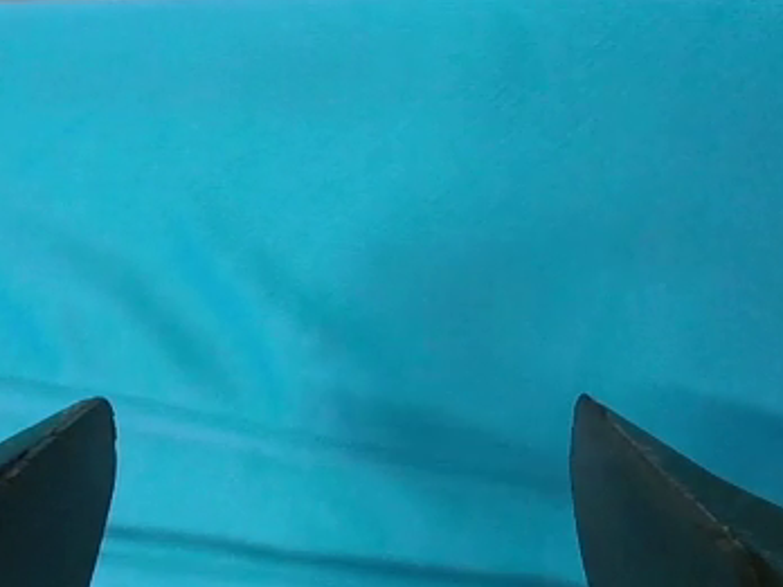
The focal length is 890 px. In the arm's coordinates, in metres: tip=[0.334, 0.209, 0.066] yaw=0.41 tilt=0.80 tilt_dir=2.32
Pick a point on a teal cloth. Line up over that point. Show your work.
Teal cloth: pixel (343, 235)
Where the gripper would land: (421, 369)
Error right in the picture: about -0.018 m
Error up in the picture: about 0.030 m
Picture right, in the arm's axes = (cos(yaw), sin(yaw)) = (cos(0.41), sin(0.41)) = (0.917, 0.399)
Picture up, in the arm's axes = (-sin(yaw), cos(yaw)) = (-0.399, 0.917)
Move = error right * picture right + error up * picture up = -0.018 * (0.917, 0.399) + 0.030 * (-0.399, 0.917) = (-0.028, 0.020) m
Goal = tip + move = (0.334, 0.209) + (-0.028, 0.020) = (0.306, 0.229) m
Distance to move = sqrt((-0.028)^2 + 0.020^2) = 0.034 m
Lined up before moving (within 0.02 m)? 0.034 >= 0.02, so no
